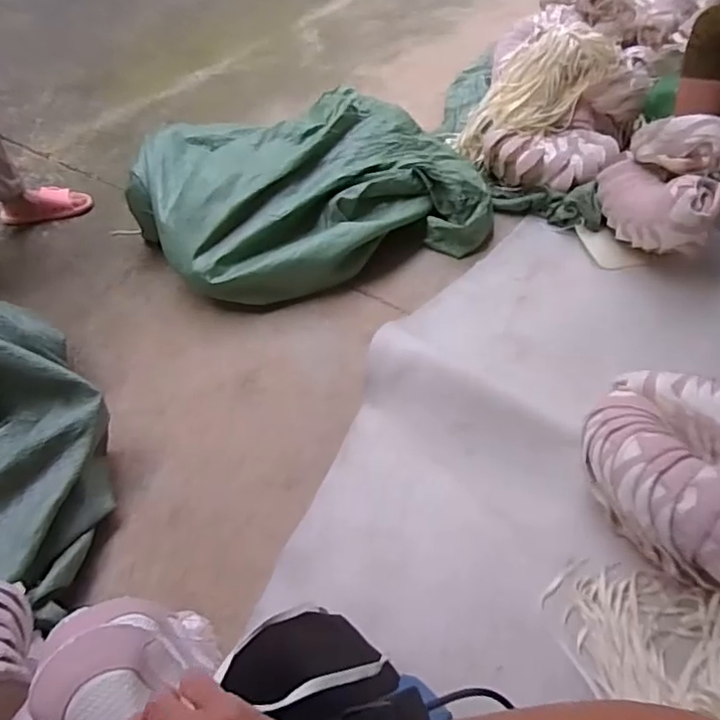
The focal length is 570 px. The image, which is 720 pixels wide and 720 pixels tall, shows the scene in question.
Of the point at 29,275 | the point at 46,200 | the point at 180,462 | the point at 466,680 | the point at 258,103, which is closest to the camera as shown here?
the point at 466,680

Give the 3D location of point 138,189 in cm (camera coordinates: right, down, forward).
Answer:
(-51.3, -39.4, 132.7)

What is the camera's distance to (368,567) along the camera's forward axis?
0.944 m

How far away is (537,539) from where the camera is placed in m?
0.967

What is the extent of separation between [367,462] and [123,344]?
63.5cm

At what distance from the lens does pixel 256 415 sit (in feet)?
3.783

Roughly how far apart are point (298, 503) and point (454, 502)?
276 millimetres

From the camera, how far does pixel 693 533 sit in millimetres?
807

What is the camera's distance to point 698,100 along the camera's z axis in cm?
130.3

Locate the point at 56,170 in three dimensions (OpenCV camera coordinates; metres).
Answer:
(-0.982, -0.614, 1.858)

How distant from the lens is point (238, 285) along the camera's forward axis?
128.0cm

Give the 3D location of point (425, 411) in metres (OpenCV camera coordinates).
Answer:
(0.126, 0.099, 1.101)

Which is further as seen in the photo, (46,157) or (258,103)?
(258,103)

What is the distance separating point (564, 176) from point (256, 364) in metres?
0.926

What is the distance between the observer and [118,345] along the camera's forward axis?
1.281m

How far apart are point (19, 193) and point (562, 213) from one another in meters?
1.436

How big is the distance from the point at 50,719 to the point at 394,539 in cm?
65.0

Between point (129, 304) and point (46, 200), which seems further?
point (46, 200)

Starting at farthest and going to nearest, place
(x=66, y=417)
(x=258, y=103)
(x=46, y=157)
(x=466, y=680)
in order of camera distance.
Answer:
1. (x=258, y=103)
2. (x=46, y=157)
3. (x=66, y=417)
4. (x=466, y=680)

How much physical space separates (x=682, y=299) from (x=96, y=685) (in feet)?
4.420

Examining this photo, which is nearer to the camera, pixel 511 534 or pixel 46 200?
pixel 511 534

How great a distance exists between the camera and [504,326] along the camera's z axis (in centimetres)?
127.3

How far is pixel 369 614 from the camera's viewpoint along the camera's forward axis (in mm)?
909
